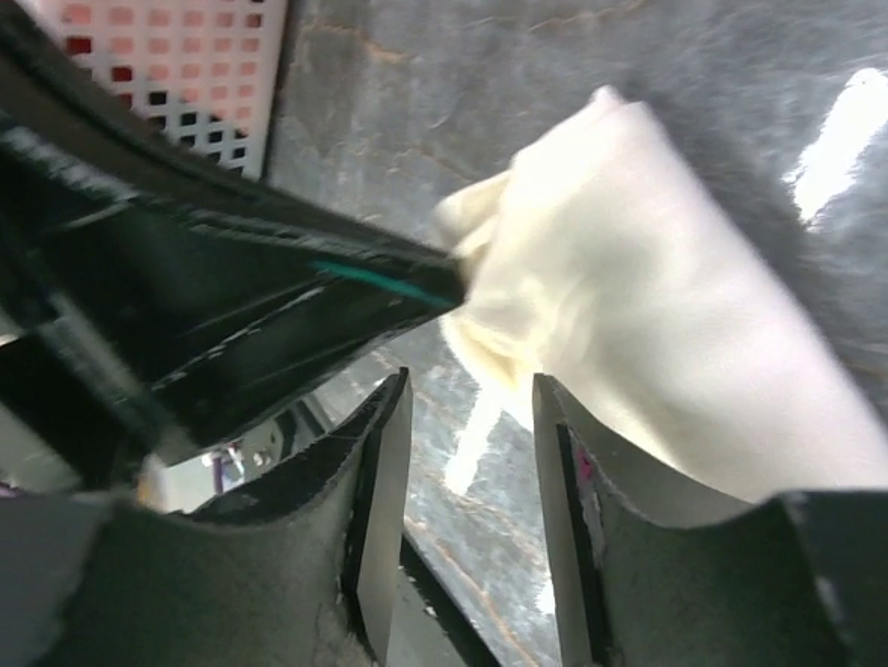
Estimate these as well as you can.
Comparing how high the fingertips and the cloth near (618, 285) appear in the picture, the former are lower.
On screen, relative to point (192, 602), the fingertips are higher.
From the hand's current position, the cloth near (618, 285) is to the right.
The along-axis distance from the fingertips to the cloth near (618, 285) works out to 13 millimeters.
